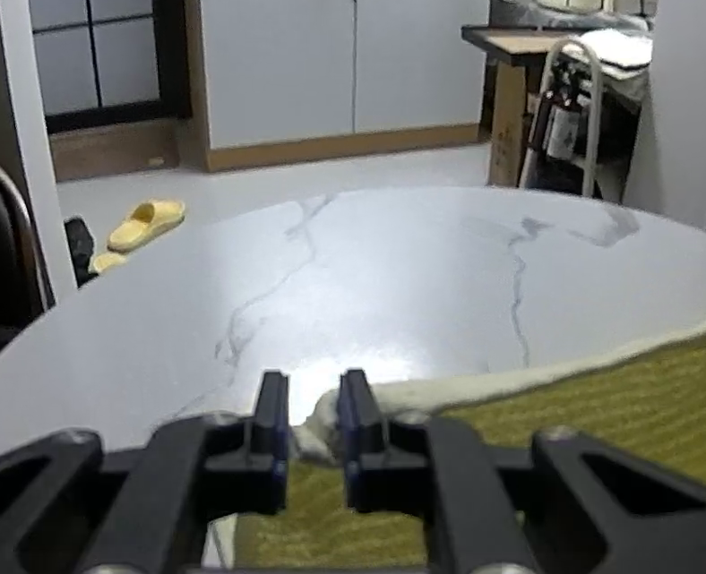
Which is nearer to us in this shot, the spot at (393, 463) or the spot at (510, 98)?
spot at (393, 463)

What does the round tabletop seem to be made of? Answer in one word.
Marble

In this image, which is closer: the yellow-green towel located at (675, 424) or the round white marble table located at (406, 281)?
yellow-green towel

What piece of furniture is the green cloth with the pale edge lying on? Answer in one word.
Table

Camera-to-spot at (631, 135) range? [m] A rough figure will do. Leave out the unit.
1.4

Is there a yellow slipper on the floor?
Yes, there is.

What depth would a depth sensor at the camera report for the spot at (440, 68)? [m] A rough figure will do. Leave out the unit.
2.2

